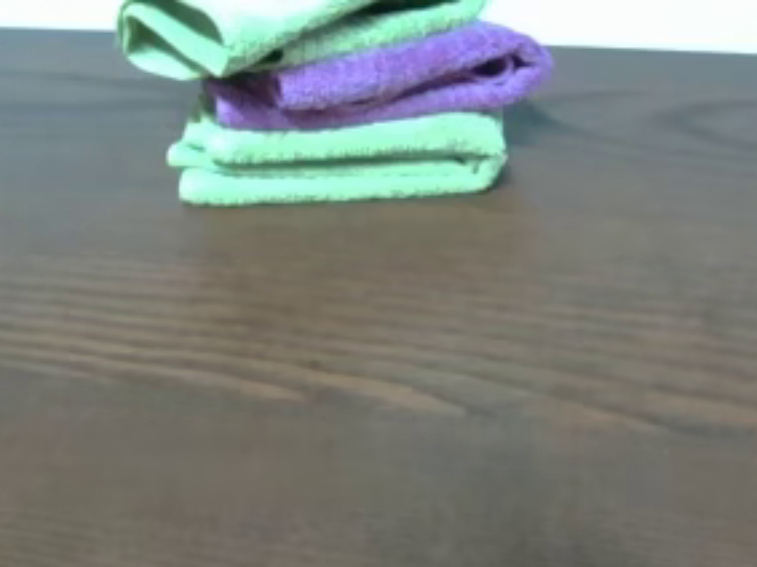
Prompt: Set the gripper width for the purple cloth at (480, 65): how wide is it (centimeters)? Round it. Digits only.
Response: 3

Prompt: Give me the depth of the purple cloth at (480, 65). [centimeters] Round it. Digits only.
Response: 41

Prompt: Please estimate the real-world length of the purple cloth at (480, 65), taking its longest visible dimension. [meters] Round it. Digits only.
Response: 0.16

